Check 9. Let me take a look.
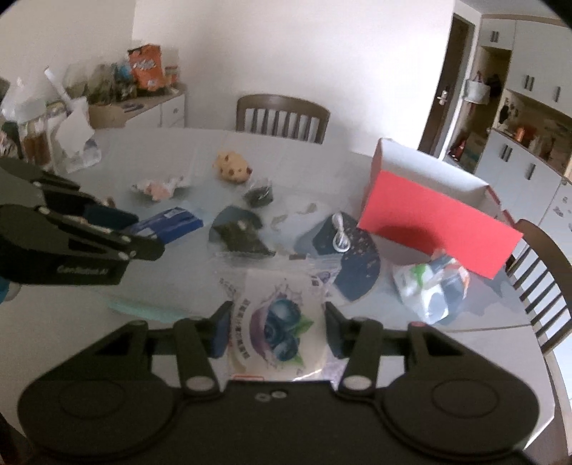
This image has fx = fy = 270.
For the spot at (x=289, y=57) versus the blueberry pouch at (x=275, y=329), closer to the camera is the blueberry pouch at (x=275, y=329).
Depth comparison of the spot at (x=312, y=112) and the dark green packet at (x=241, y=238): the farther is the spot at (x=312, y=112).
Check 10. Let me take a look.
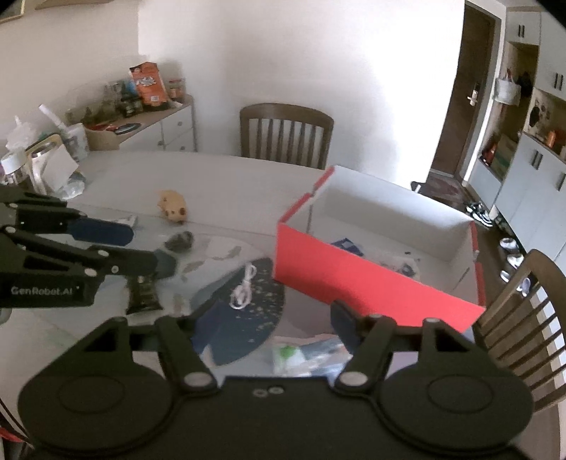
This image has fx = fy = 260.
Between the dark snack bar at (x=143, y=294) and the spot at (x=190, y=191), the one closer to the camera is the dark snack bar at (x=143, y=294).
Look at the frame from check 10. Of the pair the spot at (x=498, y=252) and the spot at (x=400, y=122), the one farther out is the spot at (x=498, y=252).
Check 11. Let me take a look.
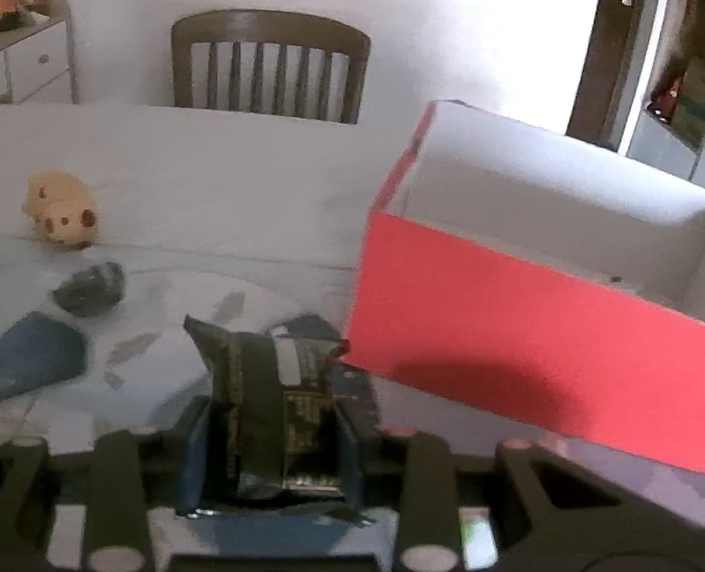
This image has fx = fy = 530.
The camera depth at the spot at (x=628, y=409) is 10.8 in.
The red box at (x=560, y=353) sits 10.6 in from the camera.
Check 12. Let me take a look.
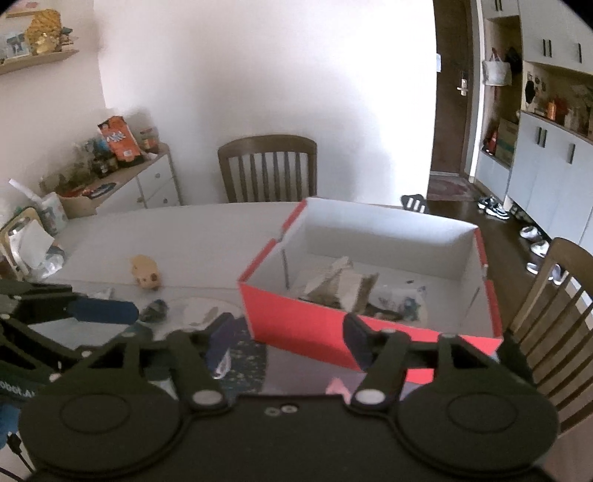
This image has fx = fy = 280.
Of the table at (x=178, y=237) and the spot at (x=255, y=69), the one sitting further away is the spot at (x=255, y=69).
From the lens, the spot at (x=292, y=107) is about 43.3 in away.
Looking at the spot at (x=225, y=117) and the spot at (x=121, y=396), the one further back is the spot at (x=225, y=117).
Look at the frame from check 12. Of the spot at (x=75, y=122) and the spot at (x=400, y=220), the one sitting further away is the spot at (x=75, y=122).
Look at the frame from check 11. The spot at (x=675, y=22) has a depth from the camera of 91.3 in.
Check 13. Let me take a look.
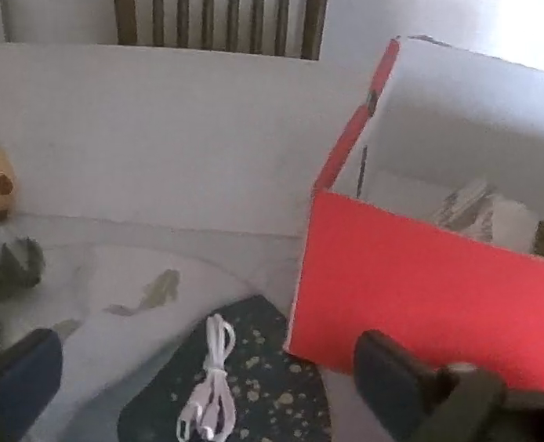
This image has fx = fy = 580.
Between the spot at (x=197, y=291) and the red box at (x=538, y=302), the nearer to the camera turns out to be the red box at (x=538, y=302).
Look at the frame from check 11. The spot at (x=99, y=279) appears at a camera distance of 12.1 in.
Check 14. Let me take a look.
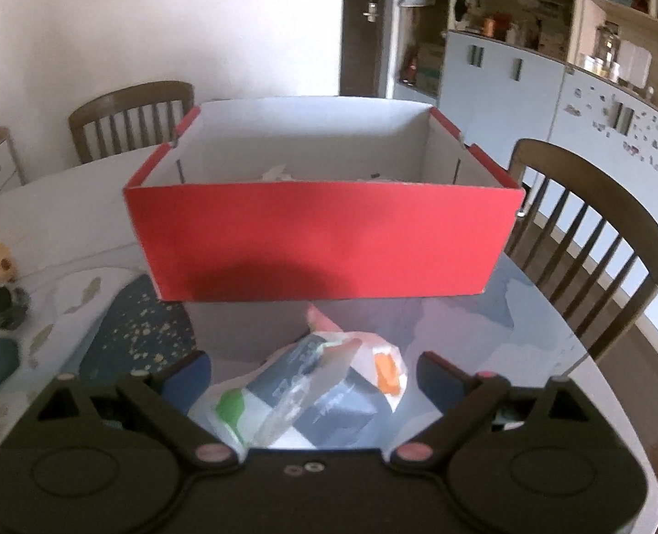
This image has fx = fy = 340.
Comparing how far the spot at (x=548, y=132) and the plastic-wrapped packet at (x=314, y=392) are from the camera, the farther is the spot at (x=548, y=132).
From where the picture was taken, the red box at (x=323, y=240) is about 9.0 in away.
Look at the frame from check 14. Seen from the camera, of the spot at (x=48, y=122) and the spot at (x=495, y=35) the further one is the spot at (x=495, y=35).
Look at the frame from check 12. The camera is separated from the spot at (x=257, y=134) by 47.0 in.
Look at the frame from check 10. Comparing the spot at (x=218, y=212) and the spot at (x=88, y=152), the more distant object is the spot at (x=88, y=152).
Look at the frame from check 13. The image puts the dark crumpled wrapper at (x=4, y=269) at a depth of 11.8 in.
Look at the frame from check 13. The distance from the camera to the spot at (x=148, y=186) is 16.5 in.
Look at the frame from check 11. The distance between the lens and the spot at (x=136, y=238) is 15.5 in.
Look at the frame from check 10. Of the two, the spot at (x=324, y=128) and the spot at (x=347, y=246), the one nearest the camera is the spot at (x=347, y=246).
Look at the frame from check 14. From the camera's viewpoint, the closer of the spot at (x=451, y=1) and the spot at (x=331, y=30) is the spot at (x=331, y=30).
